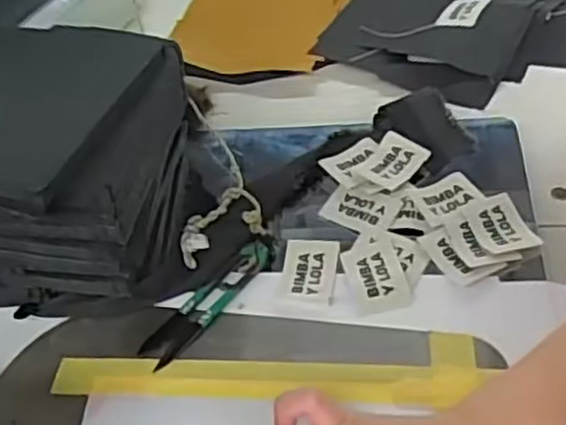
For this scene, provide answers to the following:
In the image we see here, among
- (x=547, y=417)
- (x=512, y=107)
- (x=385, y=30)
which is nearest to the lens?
(x=547, y=417)

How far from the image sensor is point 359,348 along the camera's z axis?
0.426 meters

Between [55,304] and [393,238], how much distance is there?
0.221 metres

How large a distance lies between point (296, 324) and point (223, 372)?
0.053m

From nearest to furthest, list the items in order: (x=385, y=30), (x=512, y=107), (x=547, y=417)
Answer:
(x=547, y=417), (x=512, y=107), (x=385, y=30)

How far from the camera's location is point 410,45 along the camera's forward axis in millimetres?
632

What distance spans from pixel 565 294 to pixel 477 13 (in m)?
0.303

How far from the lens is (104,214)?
16.20 inches

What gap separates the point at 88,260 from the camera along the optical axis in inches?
16.90

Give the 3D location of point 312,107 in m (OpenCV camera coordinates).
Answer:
(0.025, -0.086, 0.601)

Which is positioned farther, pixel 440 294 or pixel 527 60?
pixel 527 60

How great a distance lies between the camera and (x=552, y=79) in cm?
60.0

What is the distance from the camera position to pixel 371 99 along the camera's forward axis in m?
0.598

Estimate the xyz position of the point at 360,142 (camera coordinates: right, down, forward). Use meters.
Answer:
(0.056, -0.051, 0.534)

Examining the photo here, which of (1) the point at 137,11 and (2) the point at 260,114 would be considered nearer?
(2) the point at 260,114

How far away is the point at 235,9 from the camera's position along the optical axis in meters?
0.696

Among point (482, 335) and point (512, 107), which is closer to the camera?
point (482, 335)

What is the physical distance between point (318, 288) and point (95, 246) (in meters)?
0.138

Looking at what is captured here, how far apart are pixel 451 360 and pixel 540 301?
2.69 inches

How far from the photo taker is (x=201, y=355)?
43.3 centimetres

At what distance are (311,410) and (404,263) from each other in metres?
0.140

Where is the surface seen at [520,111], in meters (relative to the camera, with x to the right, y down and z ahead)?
(0.185, -0.079, 0.575)

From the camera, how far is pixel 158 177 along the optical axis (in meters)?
0.479
